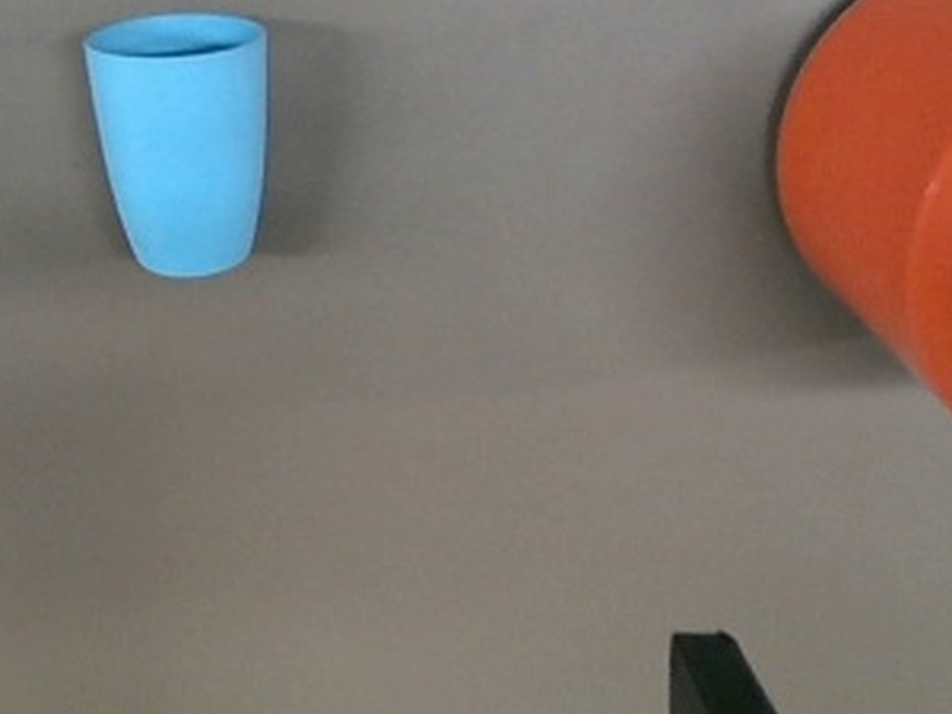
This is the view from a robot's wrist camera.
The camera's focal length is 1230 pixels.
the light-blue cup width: 0.07 meters
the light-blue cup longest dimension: 0.12 meters
